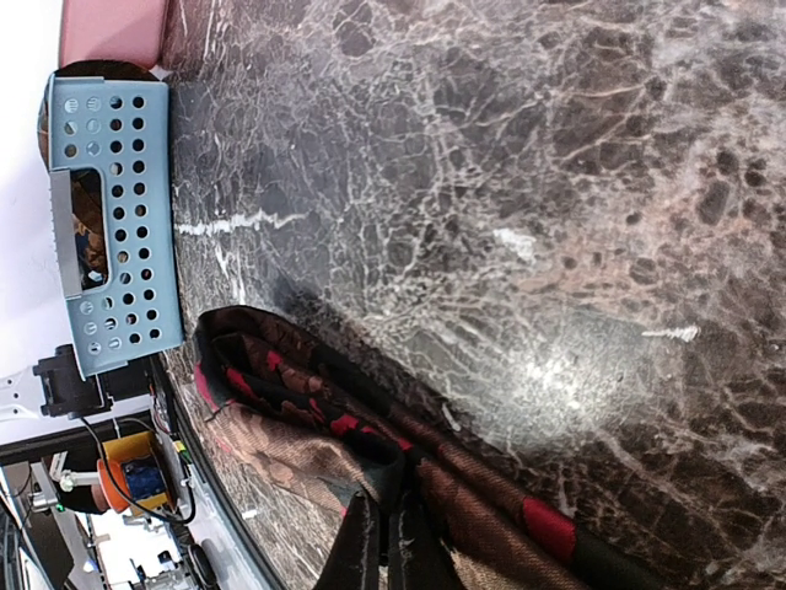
The side of the gripper that the fabric at (299,411) is on is the left.
Aligning the TCP with the grey-blue perforated basket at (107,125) requires a shift to the left.
To point straight at the grey-blue perforated basket, the robot's hand shifts in its camera picture up.
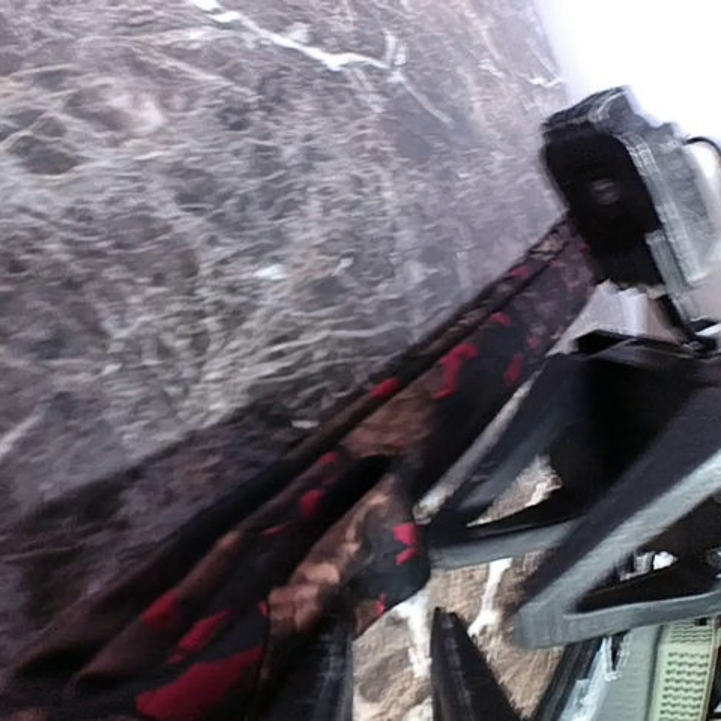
The side of the gripper that the fabric at (155,634) is on is the left.
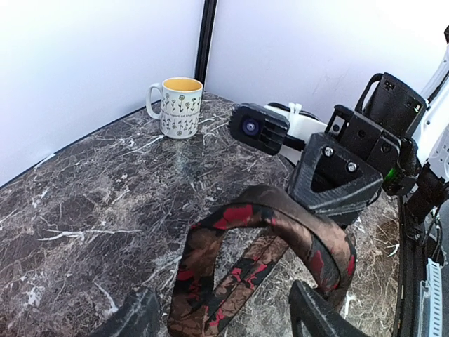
The side of the gripper that the mug is on is the left.
